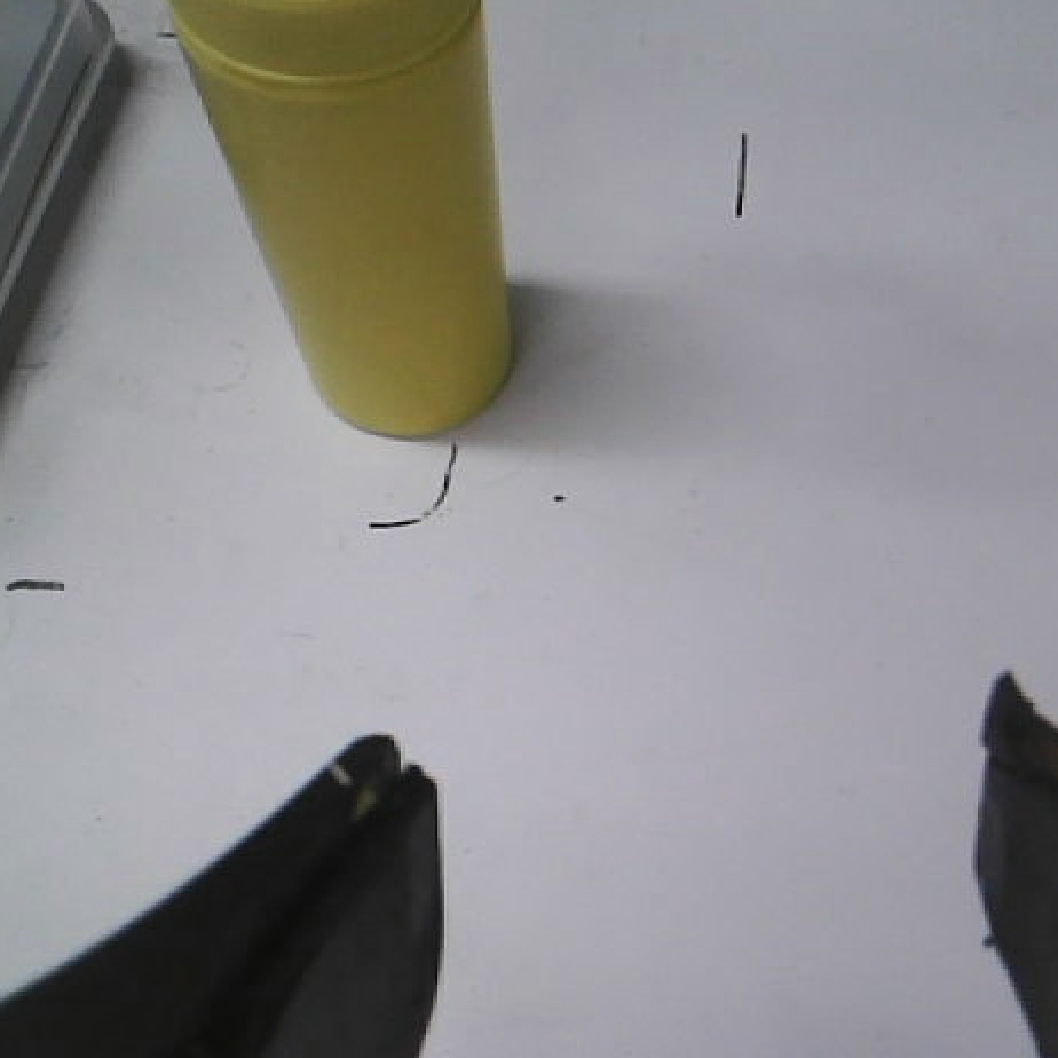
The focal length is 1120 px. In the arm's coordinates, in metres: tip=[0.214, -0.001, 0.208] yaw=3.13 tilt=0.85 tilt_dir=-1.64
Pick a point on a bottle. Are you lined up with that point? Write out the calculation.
Bottle: pixel (344, 85)
Going straight down, the gripper lands at: (656, 983)
Offset right in the image ≈ -0.065 m
Offset up in the image ≈ 0.149 m
Image right, in the arm's axes = (cos(yaw), sin(yaw)) = (cos(3.13), sin(3.13)) = (-1.000, 0.012)
Image up, in the arm's axes = (-sin(yaw), cos(yaw)) = (-0.012, -1.000)
Move = offset right × image right + offset up × image up = -0.065 × (-1.000, 0.012) + 0.149 × (-0.012, -1.000) = (0.063, -0.150) m
New position = tip + move = (0.214, -0.001) + (0.063, -0.150) = (0.277, -0.151) m
Distance to move = √(0.063² + (-0.150)²) = 0.163 m
Lined up (within 0.02 m)? 0.163 ≥ 0.02, so no
